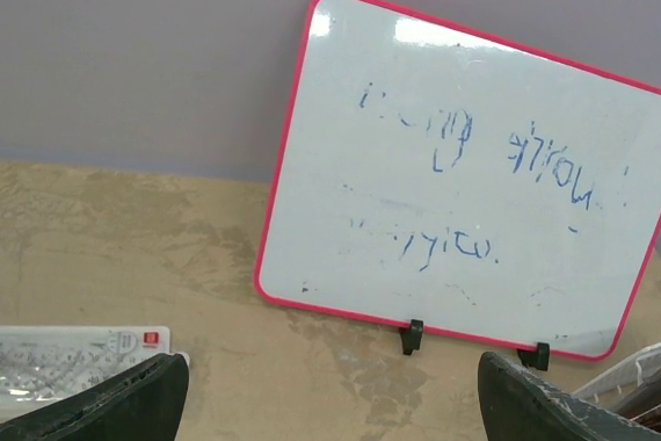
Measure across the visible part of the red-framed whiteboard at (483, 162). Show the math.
Real span ~ 29.9 cm
Endpoints: (448, 336), (508, 41)
Apparent span = sqrt((508 - 448)**2 + (336 - 41)**2) = 301 px
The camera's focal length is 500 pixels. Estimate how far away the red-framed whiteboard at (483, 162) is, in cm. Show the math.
Depth = focal length * real span / apparent span = 500 * 29.9 / 301 = 49.7 cm
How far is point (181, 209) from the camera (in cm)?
55.9
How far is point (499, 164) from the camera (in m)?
0.500
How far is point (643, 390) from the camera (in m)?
0.421
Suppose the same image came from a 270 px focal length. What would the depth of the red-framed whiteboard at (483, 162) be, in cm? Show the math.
Depth = focal length * real span / apparent span = 270 * 29.9 / 301 = 26.8 cm
